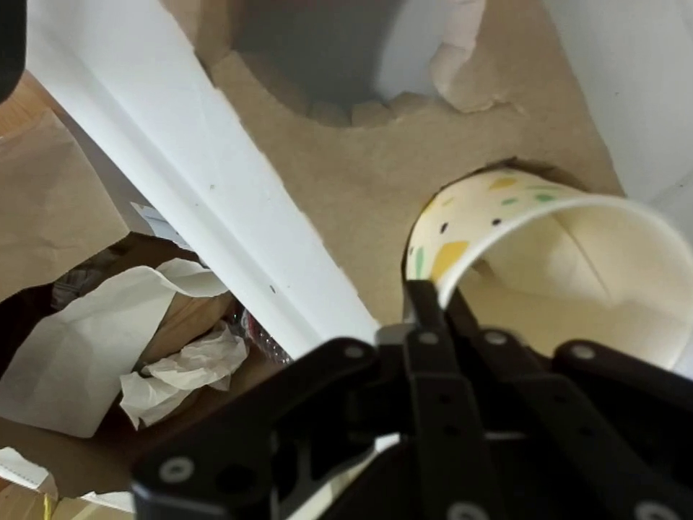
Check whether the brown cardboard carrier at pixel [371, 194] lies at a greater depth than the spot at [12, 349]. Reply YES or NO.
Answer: NO
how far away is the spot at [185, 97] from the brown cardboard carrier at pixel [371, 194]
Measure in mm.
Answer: 110 mm
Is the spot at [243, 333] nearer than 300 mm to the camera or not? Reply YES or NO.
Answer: NO
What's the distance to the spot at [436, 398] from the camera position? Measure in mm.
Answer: 97 mm
